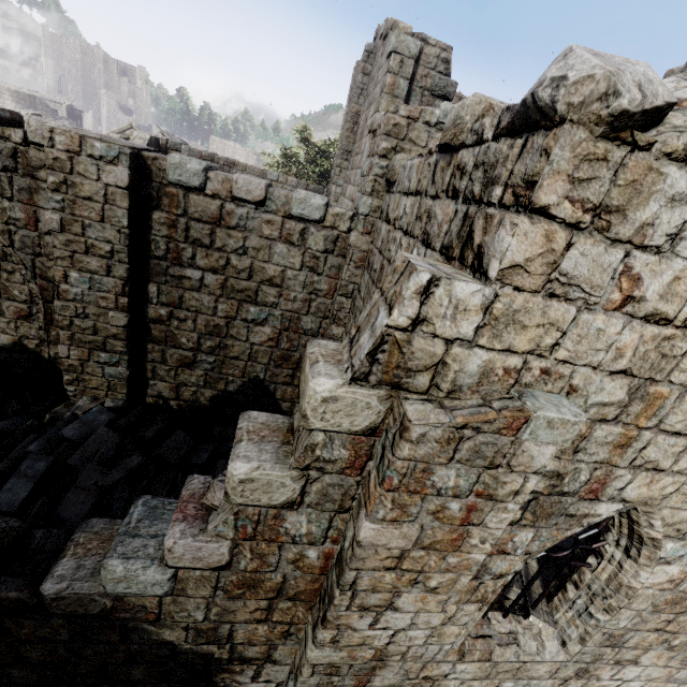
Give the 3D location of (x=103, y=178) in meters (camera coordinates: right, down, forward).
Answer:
(-4.08, -2.80, 5.84)

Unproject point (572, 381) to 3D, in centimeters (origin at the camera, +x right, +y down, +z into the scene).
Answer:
(187, 31, 280)

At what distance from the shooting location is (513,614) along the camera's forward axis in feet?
17.4

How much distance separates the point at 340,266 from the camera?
23.7 feet

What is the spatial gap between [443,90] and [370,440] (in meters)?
10.6

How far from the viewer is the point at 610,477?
3418 millimetres

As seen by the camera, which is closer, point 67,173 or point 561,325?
point 561,325

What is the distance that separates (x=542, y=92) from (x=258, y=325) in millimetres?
6483

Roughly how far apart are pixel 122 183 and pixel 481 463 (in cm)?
686

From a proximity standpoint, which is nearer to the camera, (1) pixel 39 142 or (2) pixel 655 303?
(2) pixel 655 303

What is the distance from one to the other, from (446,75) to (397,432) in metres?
10.9

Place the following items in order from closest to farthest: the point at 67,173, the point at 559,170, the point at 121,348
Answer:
the point at 559,170
the point at 67,173
the point at 121,348

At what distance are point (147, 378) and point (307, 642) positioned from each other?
639 centimetres

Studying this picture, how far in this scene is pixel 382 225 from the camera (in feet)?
19.5

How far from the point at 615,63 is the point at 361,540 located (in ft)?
12.0

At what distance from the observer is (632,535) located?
421 centimetres

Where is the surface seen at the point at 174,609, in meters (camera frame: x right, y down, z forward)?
(-1.78, 2.79, 3.61)

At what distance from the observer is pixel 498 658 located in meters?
4.96

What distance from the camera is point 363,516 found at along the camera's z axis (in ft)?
9.43

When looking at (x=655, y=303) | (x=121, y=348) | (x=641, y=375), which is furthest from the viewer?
(x=121, y=348)

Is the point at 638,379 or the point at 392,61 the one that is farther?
the point at 392,61

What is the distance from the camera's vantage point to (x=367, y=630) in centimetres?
357

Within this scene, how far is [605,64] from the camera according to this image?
6.21 feet
